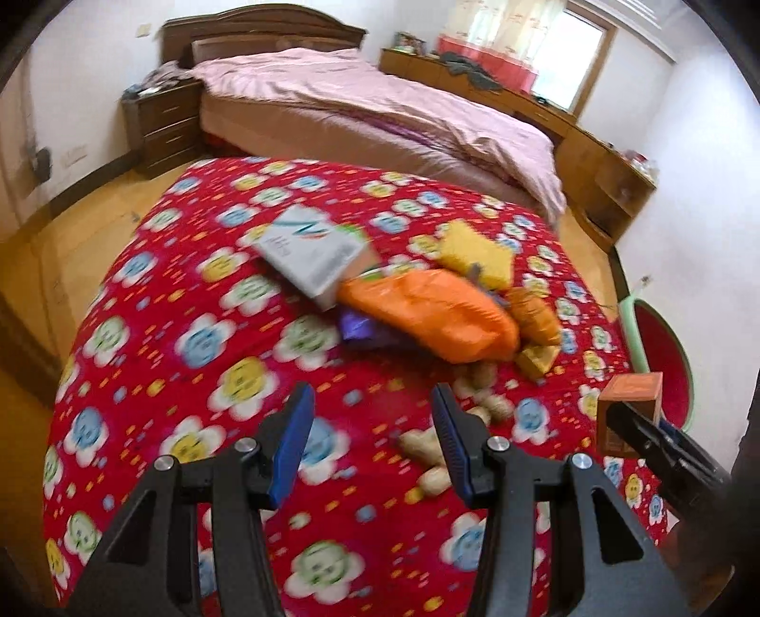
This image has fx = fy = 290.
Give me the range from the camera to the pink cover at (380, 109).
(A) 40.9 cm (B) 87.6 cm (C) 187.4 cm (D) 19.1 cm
(B)
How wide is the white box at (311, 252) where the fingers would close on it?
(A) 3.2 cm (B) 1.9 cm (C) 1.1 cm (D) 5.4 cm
(D)
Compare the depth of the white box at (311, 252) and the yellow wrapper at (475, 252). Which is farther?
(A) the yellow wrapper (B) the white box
(A)
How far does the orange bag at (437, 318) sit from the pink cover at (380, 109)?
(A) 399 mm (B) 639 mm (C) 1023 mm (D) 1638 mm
(C)
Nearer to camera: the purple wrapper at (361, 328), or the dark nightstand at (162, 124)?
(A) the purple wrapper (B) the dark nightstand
(A)
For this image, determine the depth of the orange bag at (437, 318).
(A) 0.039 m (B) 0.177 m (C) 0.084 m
(B)
